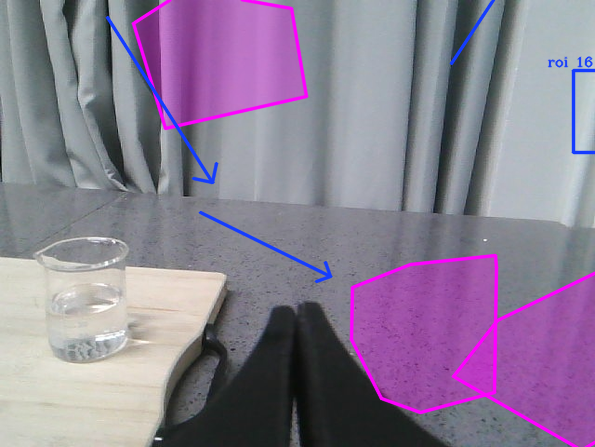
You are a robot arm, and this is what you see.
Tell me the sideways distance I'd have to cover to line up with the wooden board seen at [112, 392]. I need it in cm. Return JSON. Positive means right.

{"right_cm": -9.9}

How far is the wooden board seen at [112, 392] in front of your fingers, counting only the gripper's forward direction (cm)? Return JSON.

{"estimate_cm": 9.7}

